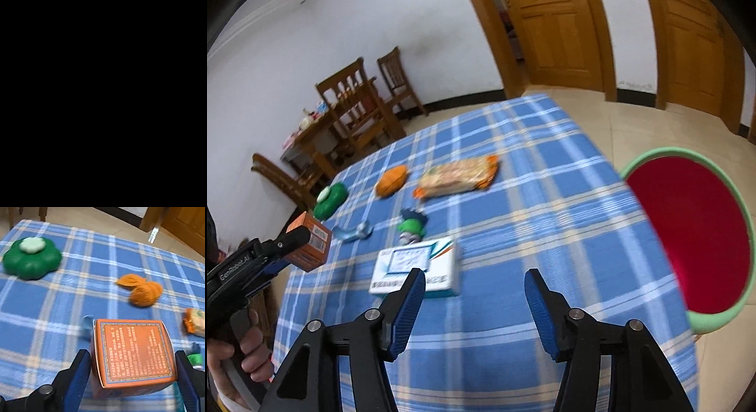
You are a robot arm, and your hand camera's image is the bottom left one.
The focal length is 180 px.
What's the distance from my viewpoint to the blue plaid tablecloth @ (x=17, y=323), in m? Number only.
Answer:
0.204
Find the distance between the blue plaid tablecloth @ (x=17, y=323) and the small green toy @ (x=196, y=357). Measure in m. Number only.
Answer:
0.221
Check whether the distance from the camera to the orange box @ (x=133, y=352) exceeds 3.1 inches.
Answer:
yes
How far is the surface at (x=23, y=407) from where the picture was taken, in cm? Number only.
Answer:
7.0
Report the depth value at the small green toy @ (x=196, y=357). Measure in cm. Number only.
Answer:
19.9
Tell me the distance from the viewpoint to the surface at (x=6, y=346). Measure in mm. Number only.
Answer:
183
